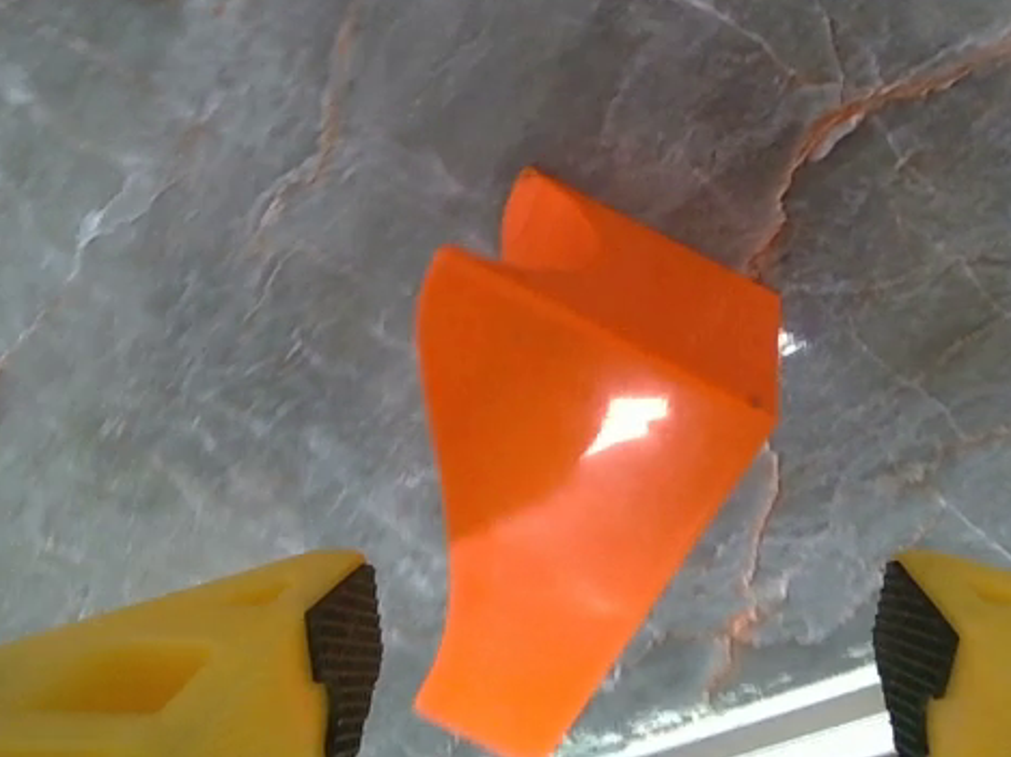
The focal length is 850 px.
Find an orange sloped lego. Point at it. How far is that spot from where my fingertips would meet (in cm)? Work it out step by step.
Where the fingertips would meet: at (626, 588), depth ≈ 9.3 cm
Orange sloped lego: at (593, 494), depth ≈ 9.0 cm
Forward = object depth − fingertip depth = 9.0 − 9.3 = -0.3 cm
Right of the fingertips ≈ -0.4 cm
Down from the fingertips ≈ -1.1 cm
Straight-line distance = √(forward² + right² + down²) = √((-0.3)² + (-0.4)² + (-1.1)²) = 1.2 cm
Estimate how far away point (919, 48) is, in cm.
9.7
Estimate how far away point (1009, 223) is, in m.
0.103
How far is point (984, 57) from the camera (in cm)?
9.6
